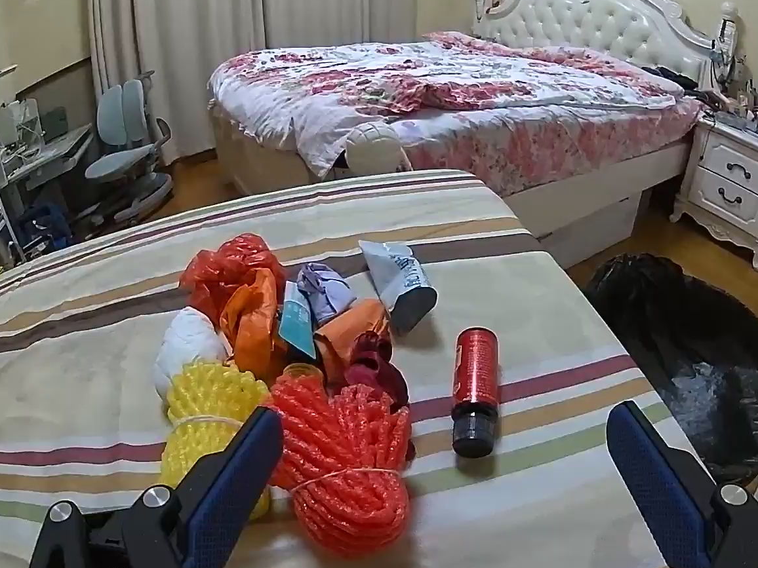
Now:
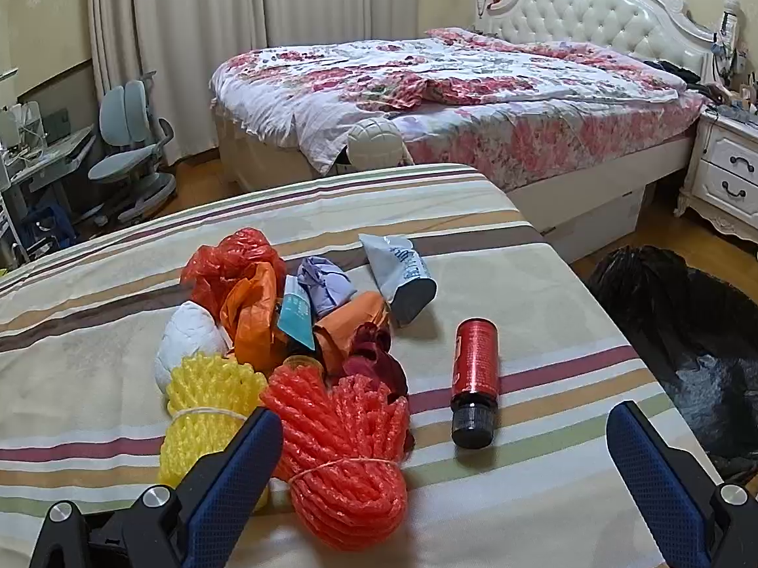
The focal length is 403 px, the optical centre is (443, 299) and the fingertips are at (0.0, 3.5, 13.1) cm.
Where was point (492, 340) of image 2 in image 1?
[492, 349]
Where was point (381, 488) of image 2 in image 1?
[384, 498]
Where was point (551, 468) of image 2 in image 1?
[550, 476]
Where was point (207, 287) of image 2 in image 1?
[206, 292]
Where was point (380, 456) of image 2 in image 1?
[383, 466]
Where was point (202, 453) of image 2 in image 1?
[203, 454]
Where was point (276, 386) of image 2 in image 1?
[279, 395]
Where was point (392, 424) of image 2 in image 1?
[394, 434]
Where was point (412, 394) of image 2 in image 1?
[413, 402]
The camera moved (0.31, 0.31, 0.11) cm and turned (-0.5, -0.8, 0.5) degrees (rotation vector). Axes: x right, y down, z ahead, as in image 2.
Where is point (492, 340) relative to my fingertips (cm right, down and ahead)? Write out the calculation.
Same point in image 1: (492, 349)
Lens distortion: small
With the camera's turn undone = (492, 349) rotated by (0.5, 0.8, -0.5) degrees = (498, 345)
Shift in x = 498 - 492 = 6 px, too small to triangulate
Depth ≈ 21.5 cm
Right of the camera = (x - centre x) × depth / focal length = (492 - 443) × 21.5 / 403 = 2.6 cm
Down from the camera = (y - centre y) × depth / focal length = (340 - 299) × 21.5 / 403 = 2.2 cm
From the fingertips = (right, down, depth) - fingertips = (2.6, 2.2, 21.5) - (0.0, 3.5, 13.1) = (2.6, -1.3, 8.4) cm
Would the fingertips close on that exact spot? no
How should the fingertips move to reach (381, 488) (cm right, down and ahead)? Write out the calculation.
Same point in image 1: (384, 498)
Lens distortion: large, but it mostly cancels out here
With the camera's turn undone = (384, 498) rotated by (0.5, 0.8, -0.5) degrees = (392, 494)
Shift in x = 392 - 381 = 11 px
Pixels from centre = 392 - 443 = -51 px
Depth = (focal length × move right - pixels from centre × move ahead) / shift = (403 × 0.31 - (-51) × 0.11) / 11 = (124.93 - (-5.61)) / 11 = 130.54 / 11 = 11.9 cm
Right of the camera ≈ -2.0 cm
Down from the camera ≈ 6.1 cm
From the fingertips = (right, down, depth) - fingertips = (-2.0, 6.1, 11.9) - (0.0, 3.5, 13.1) = (-2.0, 2.6, -1.2) cm
Would the fingertips close on that exact spot? no
